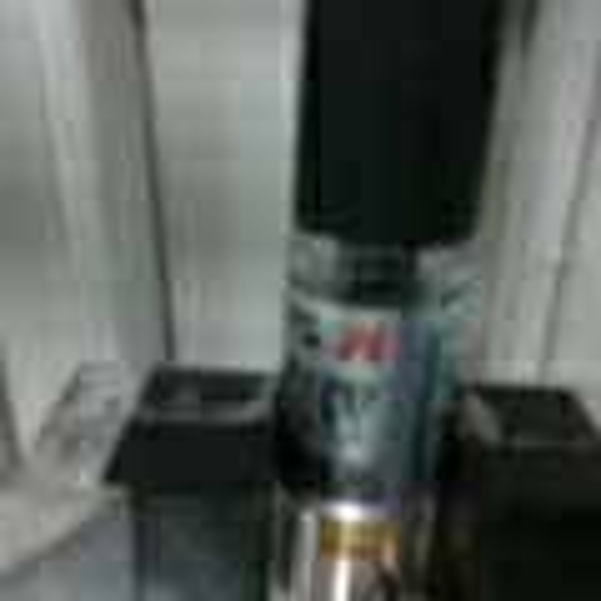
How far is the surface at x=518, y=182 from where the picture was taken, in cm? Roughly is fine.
The camera sees the surface at x=518, y=182 at a depth of 10 cm.
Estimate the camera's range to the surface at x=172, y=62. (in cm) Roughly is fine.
The surface at x=172, y=62 has a depth from the camera of 11 cm.
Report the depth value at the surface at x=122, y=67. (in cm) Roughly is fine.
By my estimate, the surface at x=122, y=67 is 10 cm from the camera.
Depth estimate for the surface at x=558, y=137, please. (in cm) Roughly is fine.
The surface at x=558, y=137 has a depth from the camera of 9 cm.
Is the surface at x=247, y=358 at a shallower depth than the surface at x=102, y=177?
Nope.
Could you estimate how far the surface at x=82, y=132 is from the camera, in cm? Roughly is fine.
The depth at the surface at x=82, y=132 is 9 cm.
